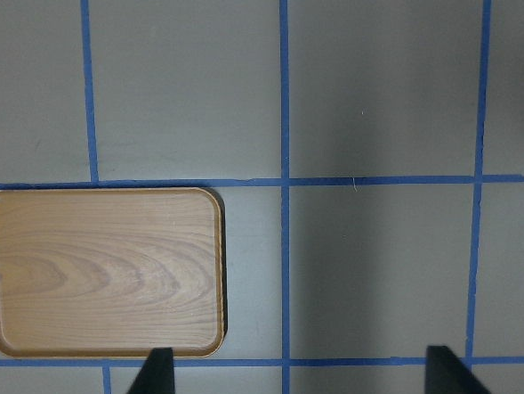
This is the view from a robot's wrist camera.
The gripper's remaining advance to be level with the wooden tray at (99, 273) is 0.37 metres.
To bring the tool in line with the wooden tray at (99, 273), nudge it left.
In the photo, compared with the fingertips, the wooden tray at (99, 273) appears higher.
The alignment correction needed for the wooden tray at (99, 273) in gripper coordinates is 0.23 metres left and 0.07 metres down.
